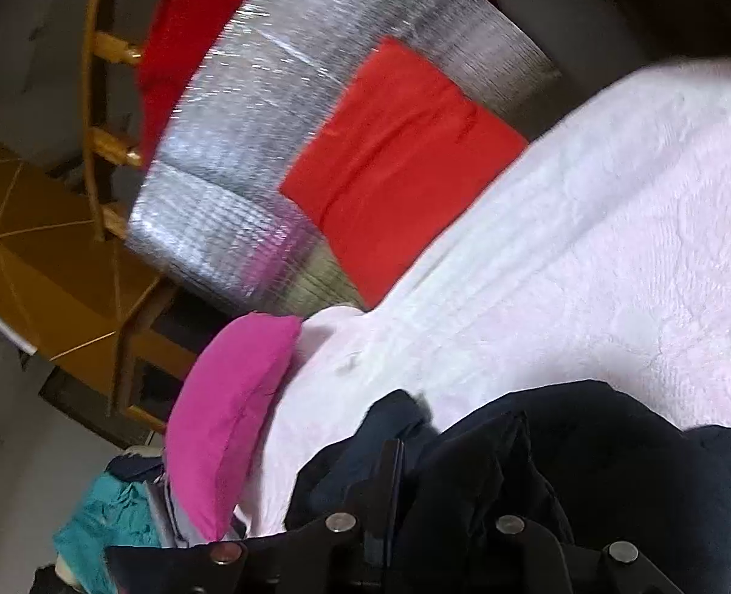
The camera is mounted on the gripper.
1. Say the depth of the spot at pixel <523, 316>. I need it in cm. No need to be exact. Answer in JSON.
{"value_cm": 28}
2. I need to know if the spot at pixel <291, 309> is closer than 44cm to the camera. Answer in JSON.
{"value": false}
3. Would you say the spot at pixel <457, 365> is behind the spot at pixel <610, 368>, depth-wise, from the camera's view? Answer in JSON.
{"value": true}
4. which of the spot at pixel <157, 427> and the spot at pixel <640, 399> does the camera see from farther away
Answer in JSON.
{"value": "spot at pixel <157, 427>"}
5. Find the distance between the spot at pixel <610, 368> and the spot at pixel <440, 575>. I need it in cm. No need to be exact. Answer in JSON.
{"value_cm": 17}
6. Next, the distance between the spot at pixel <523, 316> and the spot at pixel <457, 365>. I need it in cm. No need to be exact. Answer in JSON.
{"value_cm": 8}
